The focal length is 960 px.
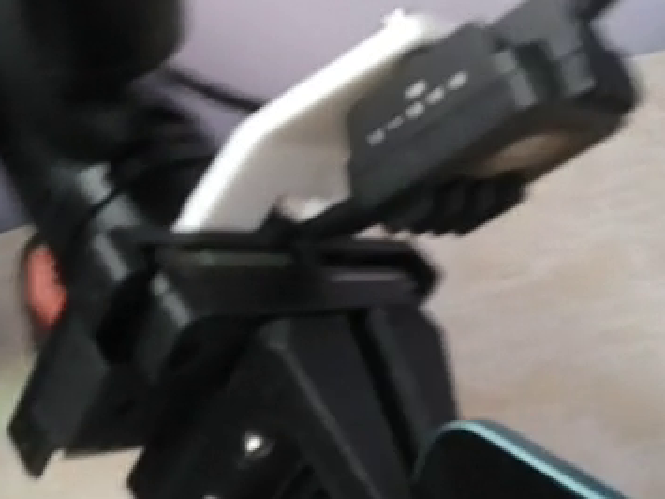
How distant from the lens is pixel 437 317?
21.29 inches

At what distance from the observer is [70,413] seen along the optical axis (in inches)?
7.29

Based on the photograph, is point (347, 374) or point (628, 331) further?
point (628, 331)

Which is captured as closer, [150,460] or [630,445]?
[150,460]

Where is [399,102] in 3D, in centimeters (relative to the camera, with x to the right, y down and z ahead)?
(1.2, -2.6, 16.9)

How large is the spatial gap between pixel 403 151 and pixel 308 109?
25 mm

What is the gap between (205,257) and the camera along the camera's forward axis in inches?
7.53

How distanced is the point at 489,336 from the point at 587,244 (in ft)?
0.320

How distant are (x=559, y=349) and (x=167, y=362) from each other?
1.207 feet

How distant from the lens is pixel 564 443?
0.459 m

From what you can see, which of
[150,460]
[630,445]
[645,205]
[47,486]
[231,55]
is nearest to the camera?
[150,460]

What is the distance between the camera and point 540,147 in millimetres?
172

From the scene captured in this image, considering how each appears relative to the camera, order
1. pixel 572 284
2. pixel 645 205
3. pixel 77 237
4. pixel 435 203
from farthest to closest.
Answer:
pixel 645 205, pixel 572 284, pixel 77 237, pixel 435 203

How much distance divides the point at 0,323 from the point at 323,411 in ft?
1.538

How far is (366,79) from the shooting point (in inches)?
6.95

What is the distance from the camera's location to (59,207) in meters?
0.235

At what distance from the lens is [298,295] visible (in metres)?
0.198

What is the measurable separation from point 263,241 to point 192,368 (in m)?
0.035

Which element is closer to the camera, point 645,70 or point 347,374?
point 347,374

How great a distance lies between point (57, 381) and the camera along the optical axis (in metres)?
0.188

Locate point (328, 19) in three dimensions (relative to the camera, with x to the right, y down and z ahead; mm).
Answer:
(-3, -170, 700)

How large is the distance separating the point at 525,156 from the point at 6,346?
1.557 feet

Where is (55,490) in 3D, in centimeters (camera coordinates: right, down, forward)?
(-14.6, 12.5, 48.1)
